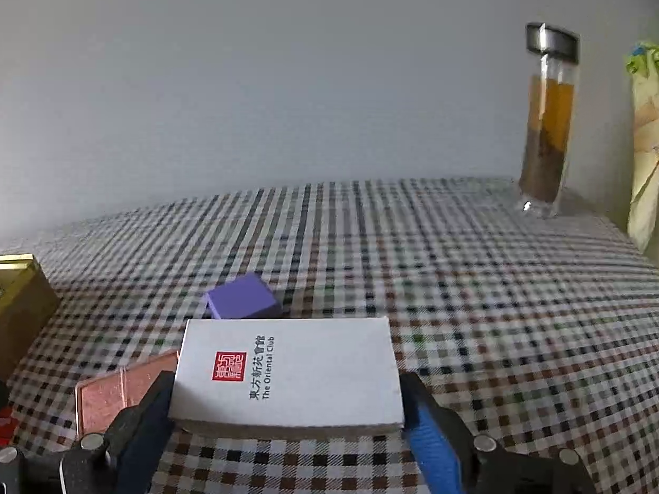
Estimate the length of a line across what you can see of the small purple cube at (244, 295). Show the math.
Real size ~ 4.2 cm
Edge pixels: (207, 298), (273, 294)
Size in the image = sqrt((273 - 207)**2 + (298 - 294)**2) = 66 px
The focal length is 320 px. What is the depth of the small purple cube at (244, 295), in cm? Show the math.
Depth = focal length * real size / size in the image = 320 * 4.2 / 66 = 20.4 cm
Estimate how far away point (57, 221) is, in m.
0.419
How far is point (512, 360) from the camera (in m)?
0.153
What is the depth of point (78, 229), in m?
0.378
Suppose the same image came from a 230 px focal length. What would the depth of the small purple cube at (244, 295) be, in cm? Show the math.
Depth = focal length * real size / size in the image = 230 * 4.2 / 66 = 14.6 cm
